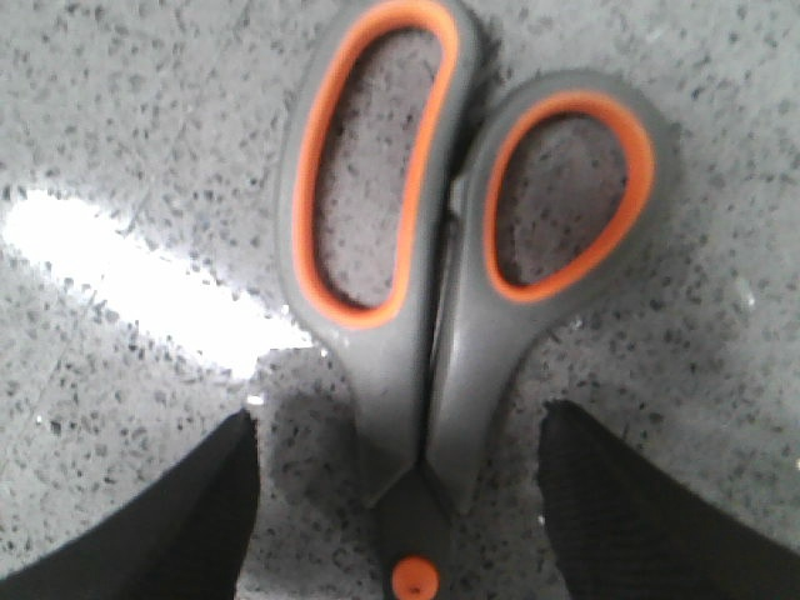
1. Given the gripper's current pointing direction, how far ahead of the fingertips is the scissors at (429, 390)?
around 1.4 centimetres
